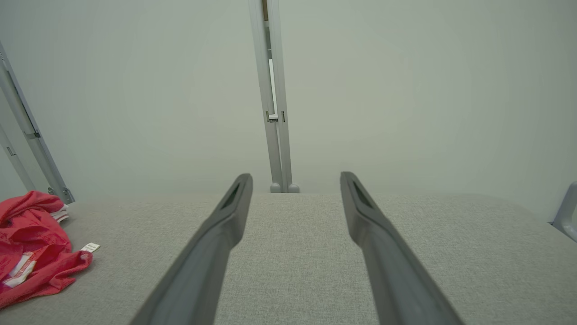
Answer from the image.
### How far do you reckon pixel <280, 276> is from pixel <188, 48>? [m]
Approx. 0.713 m.

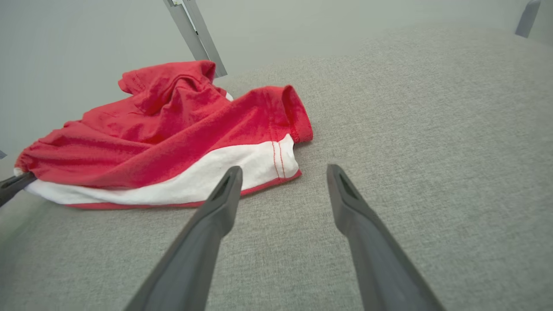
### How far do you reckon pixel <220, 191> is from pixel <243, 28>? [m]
Approx. 0.629 m.

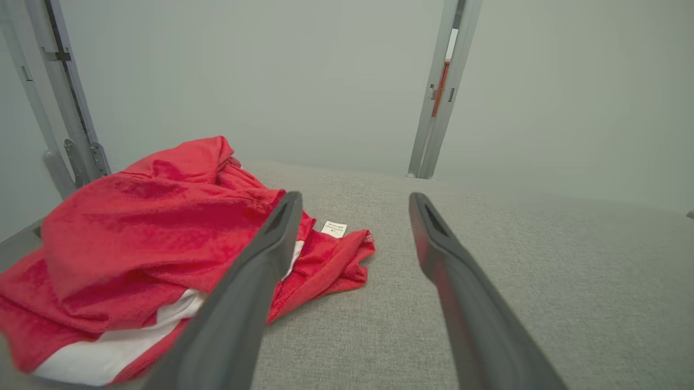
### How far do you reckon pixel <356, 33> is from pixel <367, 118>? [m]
Approx. 0.212 m.

